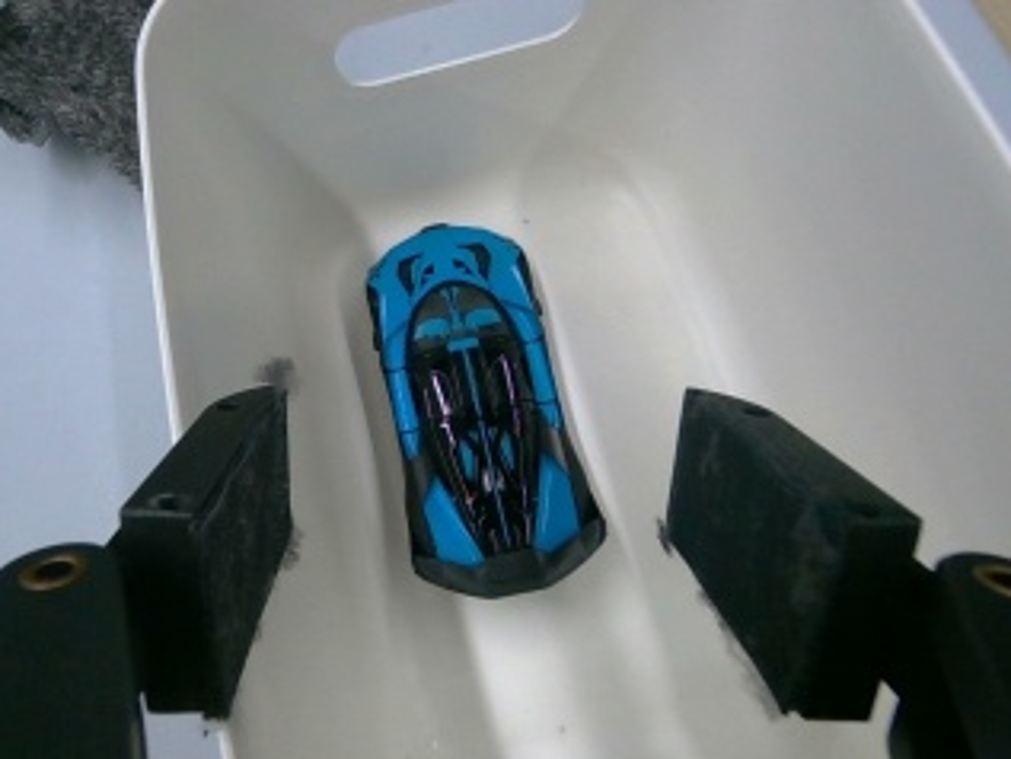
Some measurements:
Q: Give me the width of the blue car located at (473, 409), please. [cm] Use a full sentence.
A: To fit around the blue car located at (473, 409), the fingers should spread 6.1 centimetres.
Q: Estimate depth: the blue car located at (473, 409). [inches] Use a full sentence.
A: In camera coordinates, the blue car located at (473, 409) has a depth of 10.0 inches.
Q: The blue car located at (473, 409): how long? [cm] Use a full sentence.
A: In real life, the blue car located at (473, 409) is about 14.7 centimetres long.
